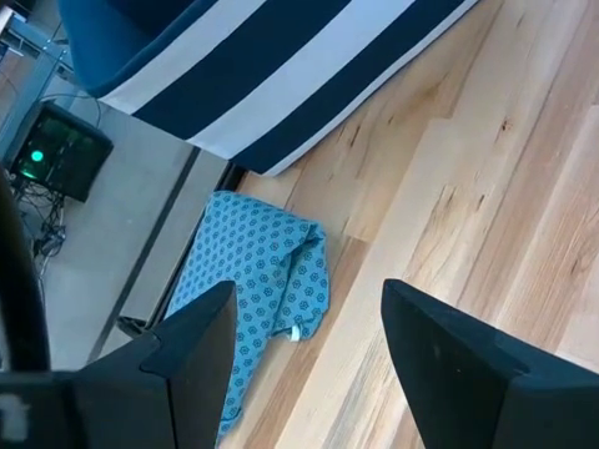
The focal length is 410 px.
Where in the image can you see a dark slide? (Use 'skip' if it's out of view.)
skip
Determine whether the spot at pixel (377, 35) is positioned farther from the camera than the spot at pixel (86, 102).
no
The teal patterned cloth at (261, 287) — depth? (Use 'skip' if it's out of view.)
Close to 40.9 centimeters.
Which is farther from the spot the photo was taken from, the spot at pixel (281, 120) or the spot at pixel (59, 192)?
My answer is the spot at pixel (59, 192).
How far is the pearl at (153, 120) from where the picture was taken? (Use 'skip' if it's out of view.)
skip
